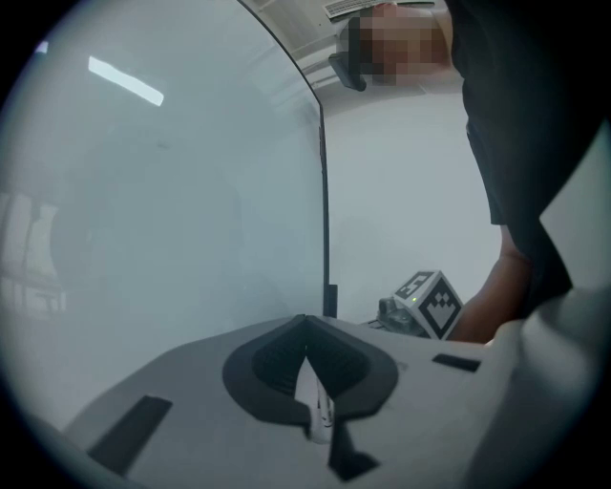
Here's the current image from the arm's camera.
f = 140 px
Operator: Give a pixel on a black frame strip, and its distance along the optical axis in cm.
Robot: (324, 221), 28.9 centimetres
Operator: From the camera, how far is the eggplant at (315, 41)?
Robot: eggplant not visible
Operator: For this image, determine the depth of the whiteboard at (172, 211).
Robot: 7.4 centimetres
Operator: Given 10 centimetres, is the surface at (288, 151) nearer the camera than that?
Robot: no
